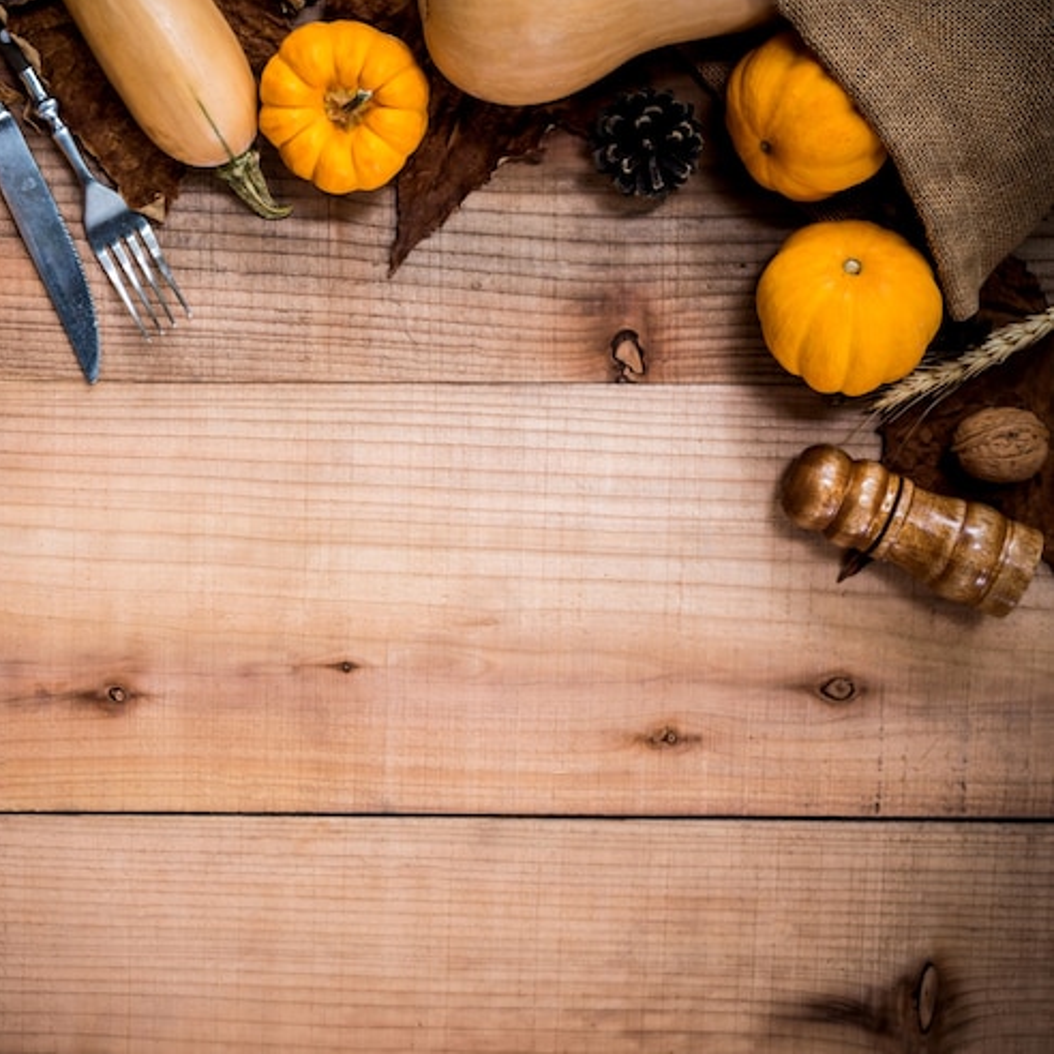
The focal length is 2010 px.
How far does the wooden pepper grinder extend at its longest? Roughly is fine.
112 mm
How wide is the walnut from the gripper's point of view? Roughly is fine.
31 mm
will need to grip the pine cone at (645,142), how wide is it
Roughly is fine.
45 mm
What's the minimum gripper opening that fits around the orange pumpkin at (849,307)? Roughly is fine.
75 mm
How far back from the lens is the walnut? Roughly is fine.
842 mm
